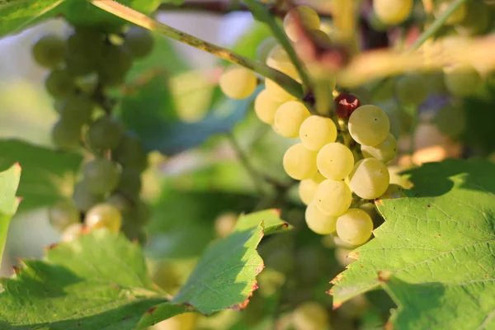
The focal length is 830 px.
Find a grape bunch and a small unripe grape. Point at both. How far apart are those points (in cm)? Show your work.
Grape bunch: at (96, 129), depth ≈ 37.7 cm
Small unripe grape: at (104, 218), depth ≈ 36.4 cm
Gap across the image ≈ 4.0 cm
Depth gap = 37.7 - 36.4 = 1.3 cm
Total distance = √(gap across the image² + depth gap²) = √(4.0² + 1.3²) = 4.2 cm
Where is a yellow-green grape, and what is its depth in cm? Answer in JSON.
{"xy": [369, 125], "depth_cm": 29.6}
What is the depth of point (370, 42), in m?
0.435
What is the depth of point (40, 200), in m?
0.422
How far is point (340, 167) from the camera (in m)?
0.304
